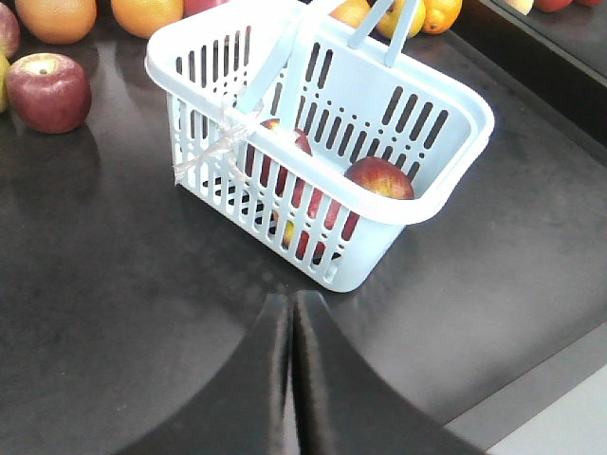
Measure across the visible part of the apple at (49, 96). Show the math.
Physical span: about 8.4 cm
Edge pixels: (49, 53), (49, 133)
Span in pixels = 133 - 53 = 80 px
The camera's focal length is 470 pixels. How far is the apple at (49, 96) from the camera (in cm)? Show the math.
Distance from the camera = focal length * physical span / span in pixels = 470 * 8.4 / 80 = 49.4 cm
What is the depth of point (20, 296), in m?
0.39
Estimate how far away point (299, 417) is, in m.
0.09
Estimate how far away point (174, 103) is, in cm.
40.3
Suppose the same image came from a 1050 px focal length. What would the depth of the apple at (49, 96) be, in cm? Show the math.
Distance from the camera = focal length * physical span / span in pixels = 1050 * 8.4 / 80 = 110.2 cm
